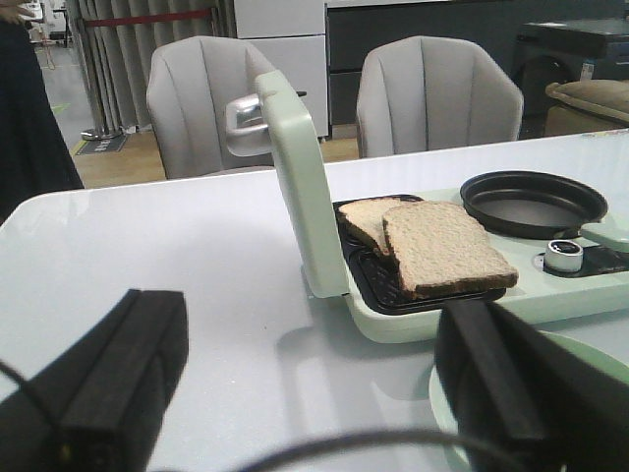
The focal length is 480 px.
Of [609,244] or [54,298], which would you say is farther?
[54,298]

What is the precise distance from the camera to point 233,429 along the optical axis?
403 mm

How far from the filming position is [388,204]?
615 millimetres

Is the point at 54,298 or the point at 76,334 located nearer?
the point at 76,334

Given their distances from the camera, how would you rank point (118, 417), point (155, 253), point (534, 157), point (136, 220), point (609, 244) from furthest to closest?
point (534, 157)
point (136, 220)
point (155, 253)
point (609, 244)
point (118, 417)

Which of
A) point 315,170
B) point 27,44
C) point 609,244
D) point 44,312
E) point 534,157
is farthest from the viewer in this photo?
point 27,44

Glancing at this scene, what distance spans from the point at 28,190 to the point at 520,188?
6.386 feet

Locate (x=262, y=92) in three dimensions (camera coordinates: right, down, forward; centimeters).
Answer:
(-4.9, -11.4, 45.3)

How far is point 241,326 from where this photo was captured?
519 mm

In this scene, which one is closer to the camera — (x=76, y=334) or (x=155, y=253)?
(x=76, y=334)

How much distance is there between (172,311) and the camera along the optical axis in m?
0.094

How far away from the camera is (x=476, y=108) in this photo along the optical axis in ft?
4.595

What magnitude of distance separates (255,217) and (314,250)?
0.383m

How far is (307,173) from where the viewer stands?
34.7cm

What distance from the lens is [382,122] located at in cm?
137.3

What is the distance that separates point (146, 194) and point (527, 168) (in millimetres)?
683

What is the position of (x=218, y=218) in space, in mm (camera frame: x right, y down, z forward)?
(-151, 7, 754)

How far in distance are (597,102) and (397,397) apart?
1.600 m

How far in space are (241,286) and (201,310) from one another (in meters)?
0.058

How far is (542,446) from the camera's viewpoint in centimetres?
7.2

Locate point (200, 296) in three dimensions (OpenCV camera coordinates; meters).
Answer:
(-0.137, 0.098, 0.573)

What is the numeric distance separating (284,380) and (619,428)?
0.410 metres

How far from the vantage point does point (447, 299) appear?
1.458 feet
